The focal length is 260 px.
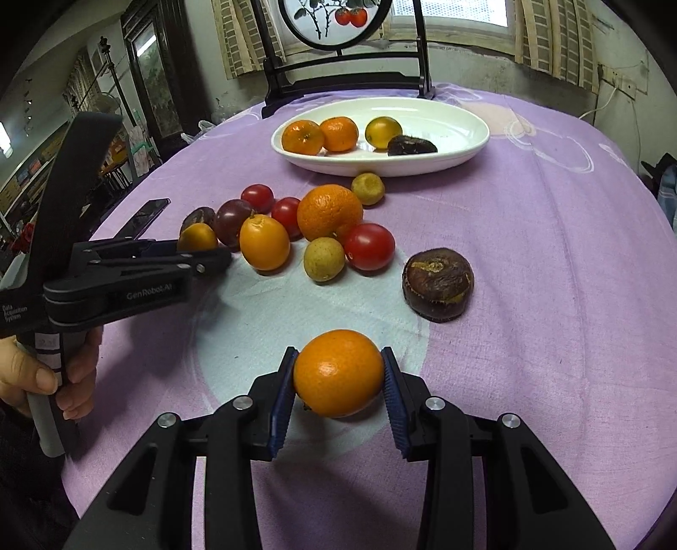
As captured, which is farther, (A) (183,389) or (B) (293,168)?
(B) (293,168)

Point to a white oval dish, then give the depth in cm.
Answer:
[457,140], 25.2 cm

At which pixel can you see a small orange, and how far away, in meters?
(339,372), 0.092 meters

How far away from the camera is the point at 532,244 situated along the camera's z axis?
0.155 m

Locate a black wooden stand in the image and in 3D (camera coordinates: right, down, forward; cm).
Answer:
[348, 80], at (1.7, -43.6, 41.8)

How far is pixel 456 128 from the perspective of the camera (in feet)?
0.870

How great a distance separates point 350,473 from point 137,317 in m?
0.208

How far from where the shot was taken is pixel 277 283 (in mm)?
173

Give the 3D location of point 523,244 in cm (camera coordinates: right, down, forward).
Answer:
(13.6, -3.3, 15.6)

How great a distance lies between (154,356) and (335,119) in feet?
0.929

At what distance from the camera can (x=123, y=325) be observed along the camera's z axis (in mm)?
176

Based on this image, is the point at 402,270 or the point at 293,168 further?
the point at 293,168

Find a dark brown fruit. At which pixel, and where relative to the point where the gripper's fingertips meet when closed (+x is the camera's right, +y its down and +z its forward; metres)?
[438,284], offset (0.049, -0.039, -0.002)

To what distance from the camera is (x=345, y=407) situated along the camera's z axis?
0.303 feet

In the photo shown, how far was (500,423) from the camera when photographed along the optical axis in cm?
6.1

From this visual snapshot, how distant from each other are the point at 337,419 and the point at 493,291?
0.116 meters

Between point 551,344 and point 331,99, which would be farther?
point 331,99

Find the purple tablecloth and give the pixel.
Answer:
(549, 253)

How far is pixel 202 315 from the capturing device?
167 millimetres

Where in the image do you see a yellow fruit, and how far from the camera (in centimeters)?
[383, 132], 22.8 centimeters

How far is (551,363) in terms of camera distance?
0.343 feet

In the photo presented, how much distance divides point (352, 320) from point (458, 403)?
7.4 cm

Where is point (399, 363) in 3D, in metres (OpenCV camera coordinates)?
(0.030, 0.038, 0.127)
